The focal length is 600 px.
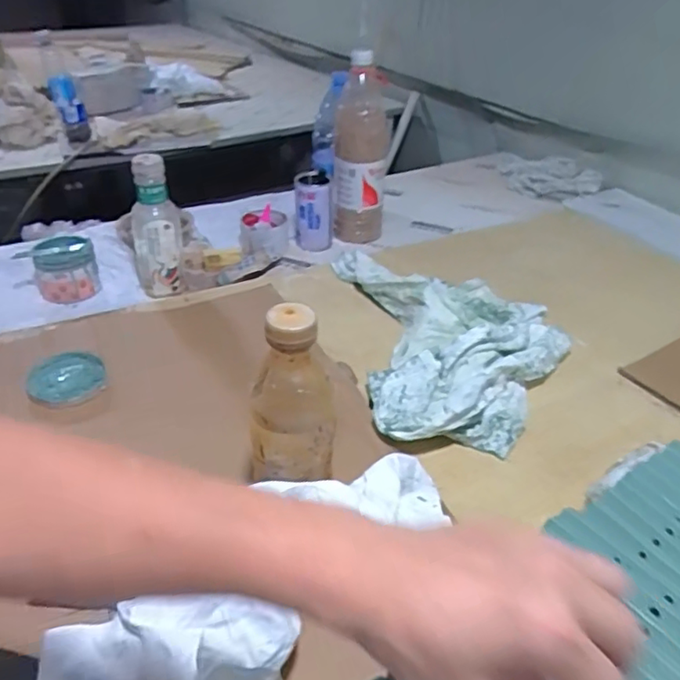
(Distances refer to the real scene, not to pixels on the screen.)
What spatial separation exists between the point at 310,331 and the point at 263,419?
0.084 m

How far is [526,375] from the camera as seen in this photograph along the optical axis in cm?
69.9

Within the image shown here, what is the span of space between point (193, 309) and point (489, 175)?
0.772 meters

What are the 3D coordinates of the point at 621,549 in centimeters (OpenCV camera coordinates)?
(17.0, 12.7, 36.6)

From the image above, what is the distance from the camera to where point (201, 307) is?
2.782ft

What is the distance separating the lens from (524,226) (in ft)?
3.415

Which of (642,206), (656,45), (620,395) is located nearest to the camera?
(620,395)

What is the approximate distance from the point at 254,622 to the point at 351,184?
0.774m

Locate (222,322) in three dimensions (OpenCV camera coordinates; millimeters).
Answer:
(-163, -25, 841)

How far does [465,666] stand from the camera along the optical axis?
22.8 centimetres

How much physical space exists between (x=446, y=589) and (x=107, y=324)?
719mm

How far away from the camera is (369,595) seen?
0.241 meters

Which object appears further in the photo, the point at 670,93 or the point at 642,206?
the point at 670,93

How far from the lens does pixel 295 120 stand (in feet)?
5.921

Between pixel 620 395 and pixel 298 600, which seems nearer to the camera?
pixel 298 600

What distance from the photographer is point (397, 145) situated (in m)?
1.717

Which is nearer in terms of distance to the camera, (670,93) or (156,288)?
(156,288)

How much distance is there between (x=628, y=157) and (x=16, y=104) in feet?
4.914

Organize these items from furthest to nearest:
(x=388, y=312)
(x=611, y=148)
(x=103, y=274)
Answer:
(x=611, y=148)
(x=103, y=274)
(x=388, y=312)

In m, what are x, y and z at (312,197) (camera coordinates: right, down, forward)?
(-0.046, -0.237, 1.004)

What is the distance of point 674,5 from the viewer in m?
1.727

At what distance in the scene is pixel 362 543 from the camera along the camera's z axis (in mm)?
254

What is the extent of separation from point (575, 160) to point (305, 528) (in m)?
1.260
